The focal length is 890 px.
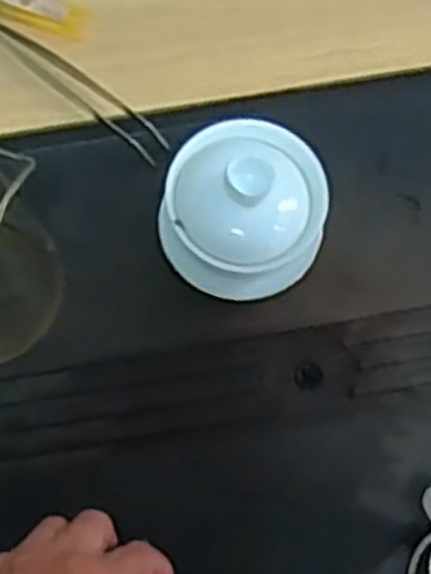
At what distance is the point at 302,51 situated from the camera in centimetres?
62.0

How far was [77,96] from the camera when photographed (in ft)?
1.963

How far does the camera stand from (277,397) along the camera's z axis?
54.1 centimetres

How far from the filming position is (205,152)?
1.707ft

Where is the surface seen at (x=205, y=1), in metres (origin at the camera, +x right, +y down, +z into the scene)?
(-0.007, -0.187, 0.633)

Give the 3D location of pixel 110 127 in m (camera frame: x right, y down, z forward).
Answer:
(-0.066, -0.099, 0.587)

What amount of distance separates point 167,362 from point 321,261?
0.116 m

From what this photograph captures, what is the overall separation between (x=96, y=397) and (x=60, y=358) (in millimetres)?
33

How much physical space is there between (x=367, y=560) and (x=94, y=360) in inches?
7.95

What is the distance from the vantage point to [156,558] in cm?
45.3

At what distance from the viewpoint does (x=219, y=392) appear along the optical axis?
541 mm

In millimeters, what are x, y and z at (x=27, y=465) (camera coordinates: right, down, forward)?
(-112, 106, 519)

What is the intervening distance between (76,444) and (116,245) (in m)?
0.124

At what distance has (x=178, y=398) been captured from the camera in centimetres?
53.9

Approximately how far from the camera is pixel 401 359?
1.800ft

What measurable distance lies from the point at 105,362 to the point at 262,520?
5.35 inches

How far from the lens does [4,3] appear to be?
2.027 feet

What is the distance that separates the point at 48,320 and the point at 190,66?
0.195 m
